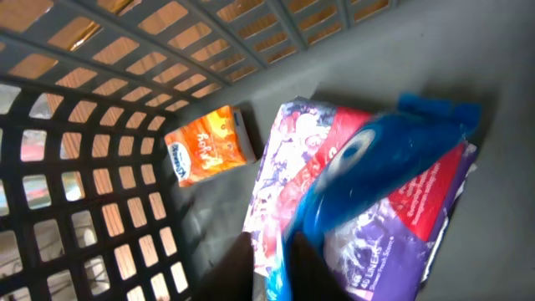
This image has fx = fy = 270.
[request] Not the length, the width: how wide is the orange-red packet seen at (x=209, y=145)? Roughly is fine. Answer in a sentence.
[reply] The breadth of the orange-red packet seen at (x=209, y=145) is about 2 inches.
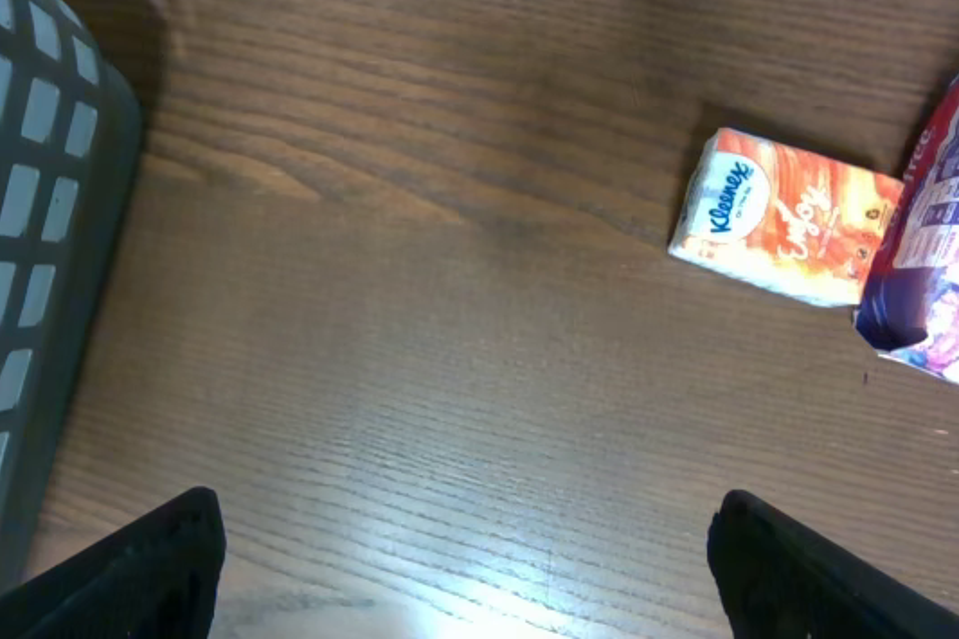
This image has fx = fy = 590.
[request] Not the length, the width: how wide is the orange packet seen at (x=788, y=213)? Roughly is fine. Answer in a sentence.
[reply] The breadth of the orange packet seen at (x=788, y=213) is about 3 inches.
